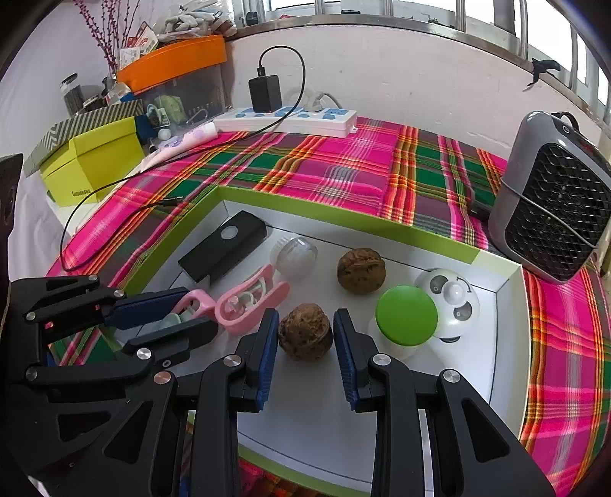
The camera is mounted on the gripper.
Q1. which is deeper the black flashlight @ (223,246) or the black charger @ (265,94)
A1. black charger

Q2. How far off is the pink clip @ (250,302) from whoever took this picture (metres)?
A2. 0.133

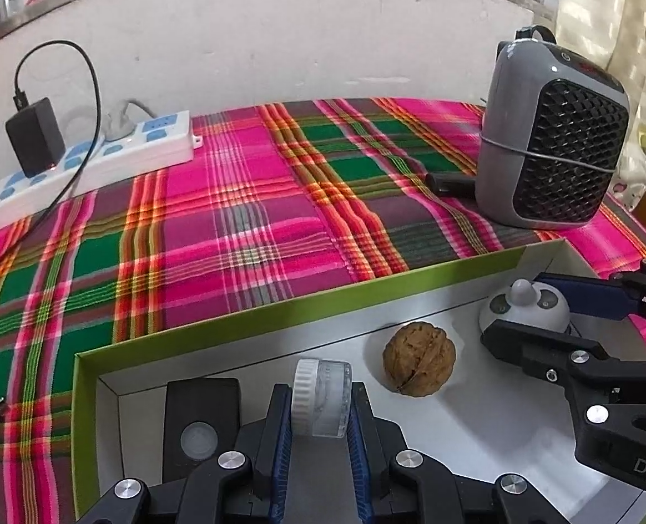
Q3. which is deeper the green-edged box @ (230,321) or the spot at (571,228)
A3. spot at (571,228)

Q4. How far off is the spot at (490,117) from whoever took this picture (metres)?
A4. 0.179

